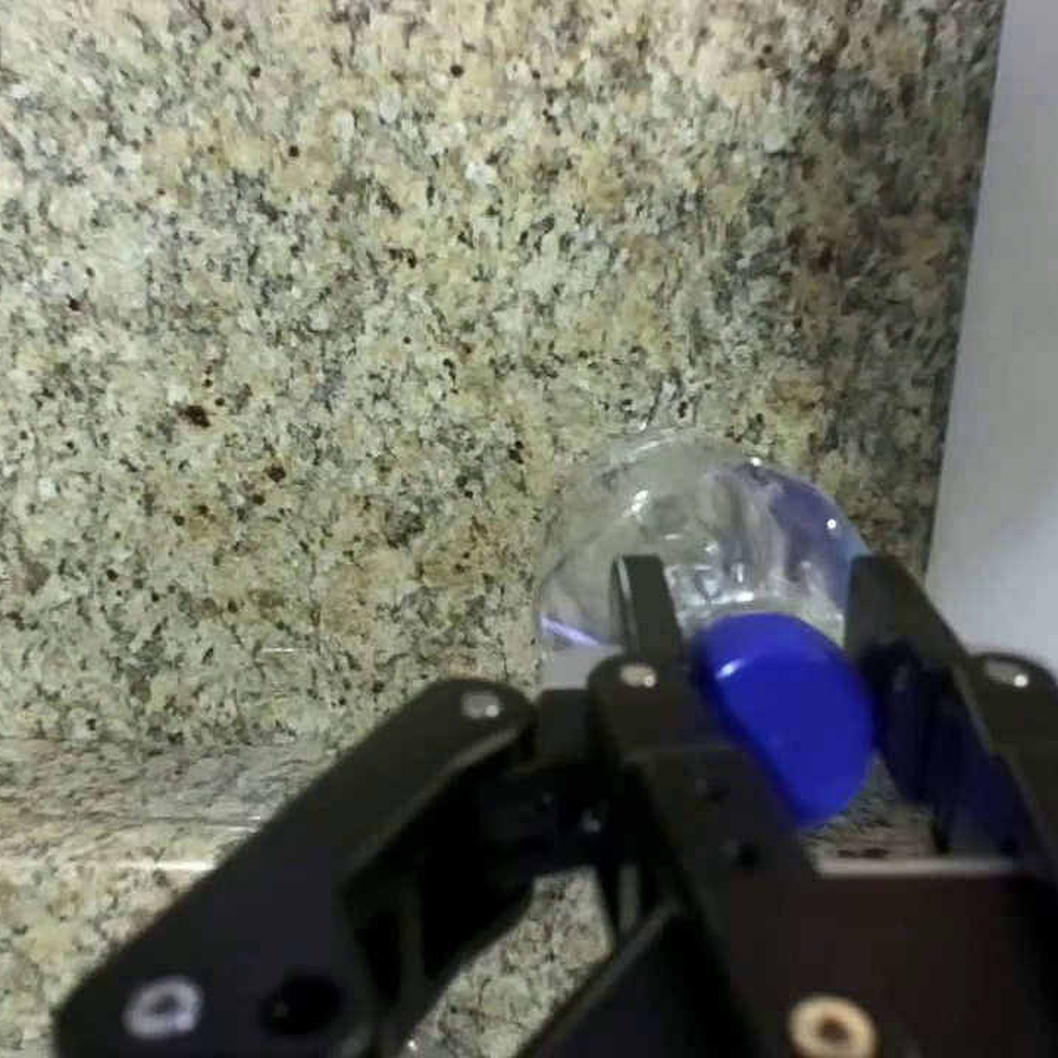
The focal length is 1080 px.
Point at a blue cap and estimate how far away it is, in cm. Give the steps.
Location: (798, 720)
Endpoints: (725, 616), (860, 790)
Apparent span = √((860 − 725)² + (790 − 616)²) = 220 px
True span ≈ 3.1 cm
Depth = focal length × true span ÷ apparent span = 1080 × 3.1 ÷ 220 = 15.2 cm
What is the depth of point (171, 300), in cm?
45.6
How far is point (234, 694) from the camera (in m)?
0.502
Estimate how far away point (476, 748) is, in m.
0.111
